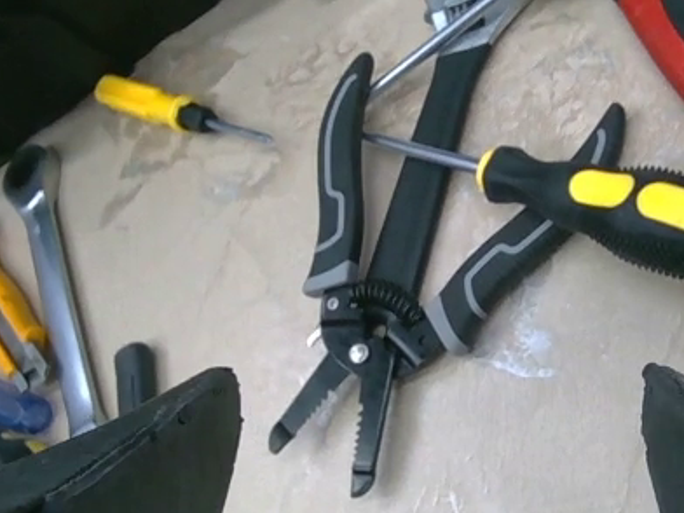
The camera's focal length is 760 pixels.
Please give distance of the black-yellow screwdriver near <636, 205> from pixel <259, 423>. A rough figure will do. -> Around 7 inches, point to point.
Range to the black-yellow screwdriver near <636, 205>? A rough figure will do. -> Its depth is about 8 inches.
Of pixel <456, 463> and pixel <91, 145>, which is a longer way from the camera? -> pixel <91, 145>
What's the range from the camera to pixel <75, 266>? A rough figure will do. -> It's 17 inches away.
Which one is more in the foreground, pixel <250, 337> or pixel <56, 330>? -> Pixel <250, 337> is closer to the camera.
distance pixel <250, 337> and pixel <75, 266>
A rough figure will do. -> I get 5 inches.
